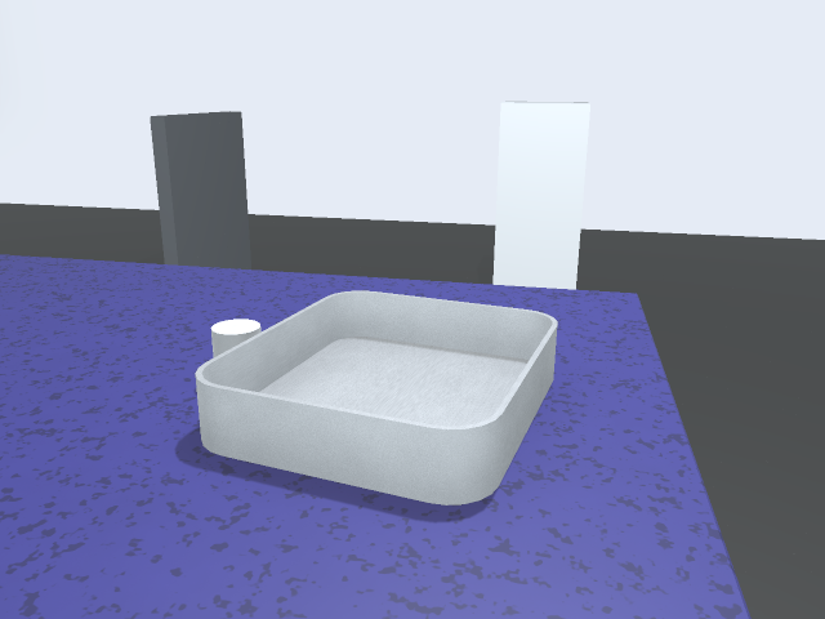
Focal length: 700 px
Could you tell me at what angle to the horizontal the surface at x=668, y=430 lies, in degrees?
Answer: 0°.
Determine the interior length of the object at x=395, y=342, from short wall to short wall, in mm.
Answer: 225 millimetres.
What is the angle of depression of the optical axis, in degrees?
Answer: 17°.
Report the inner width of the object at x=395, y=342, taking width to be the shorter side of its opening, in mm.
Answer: 196 millimetres.
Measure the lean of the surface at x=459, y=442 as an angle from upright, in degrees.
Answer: 0°.
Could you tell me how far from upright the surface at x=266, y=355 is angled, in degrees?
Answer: 0°.
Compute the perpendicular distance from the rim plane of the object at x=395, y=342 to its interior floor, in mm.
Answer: 43 millimetres.
